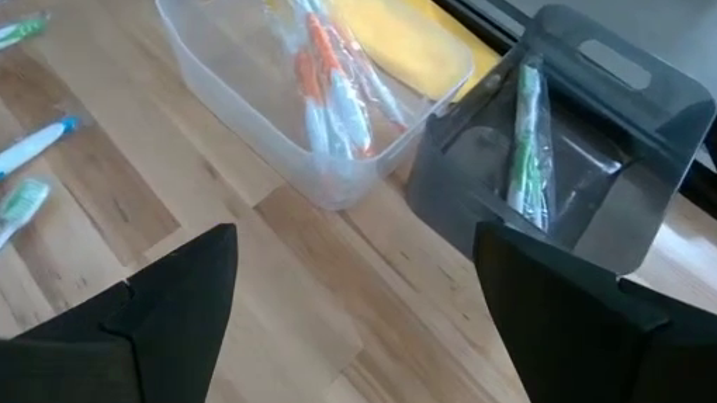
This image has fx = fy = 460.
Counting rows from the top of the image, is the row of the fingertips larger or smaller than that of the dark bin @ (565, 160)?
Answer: Larger
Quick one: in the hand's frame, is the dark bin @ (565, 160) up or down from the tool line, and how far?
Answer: 7.4 centimetres down
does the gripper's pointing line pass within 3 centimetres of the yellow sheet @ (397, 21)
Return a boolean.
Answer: False
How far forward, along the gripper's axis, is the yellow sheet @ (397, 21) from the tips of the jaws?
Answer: About 35.4 centimetres
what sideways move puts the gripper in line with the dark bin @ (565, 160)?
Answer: 18.8 centimetres right
